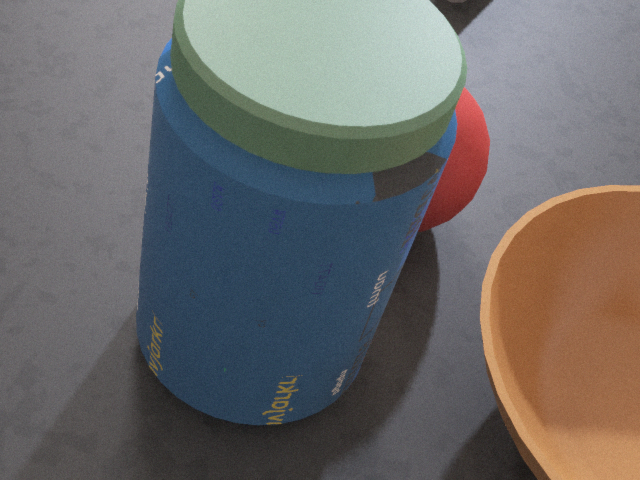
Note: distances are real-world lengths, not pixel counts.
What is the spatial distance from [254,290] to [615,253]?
0.167 metres

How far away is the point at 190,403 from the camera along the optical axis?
0.286 metres

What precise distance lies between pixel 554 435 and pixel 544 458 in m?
0.059

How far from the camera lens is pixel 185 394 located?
0.931ft

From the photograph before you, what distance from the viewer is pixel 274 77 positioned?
0.206 meters

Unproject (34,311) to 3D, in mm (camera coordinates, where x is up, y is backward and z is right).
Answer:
(-24, -305, -96)

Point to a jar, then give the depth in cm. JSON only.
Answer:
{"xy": [287, 193], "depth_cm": 21.0}

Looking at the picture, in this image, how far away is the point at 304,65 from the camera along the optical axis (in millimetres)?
211

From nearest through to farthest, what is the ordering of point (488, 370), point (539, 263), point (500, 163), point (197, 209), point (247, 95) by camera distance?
point (247, 95) < point (197, 209) < point (488, 370) < point (539, 263) < point (500, 163)

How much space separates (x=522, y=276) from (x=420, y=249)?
0.168ft

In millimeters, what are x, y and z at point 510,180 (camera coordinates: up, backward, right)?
(26, -397, 83)

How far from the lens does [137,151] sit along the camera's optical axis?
1.192 feet

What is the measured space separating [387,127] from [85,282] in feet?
0.507

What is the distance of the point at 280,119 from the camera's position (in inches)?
7.82

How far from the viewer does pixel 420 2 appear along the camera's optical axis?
0.781ft

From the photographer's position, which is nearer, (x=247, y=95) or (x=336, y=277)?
(x=247, y=95)

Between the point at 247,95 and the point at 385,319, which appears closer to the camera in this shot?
the point at 247,95

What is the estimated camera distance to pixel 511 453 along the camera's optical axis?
0.306 m
